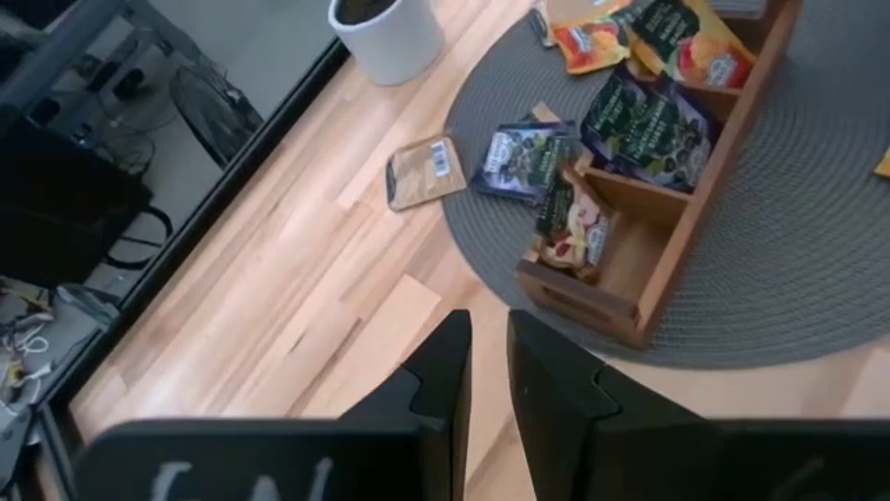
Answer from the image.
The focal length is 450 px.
Q1. Which side of the frame, left or right, is free of the wooden tray @ (619,305)?
A1. Left.

Q2. If only the left half of the picture were kept, would the orange-yellow tea sachet @ (687,46) be cropped out?
A2. Yes.

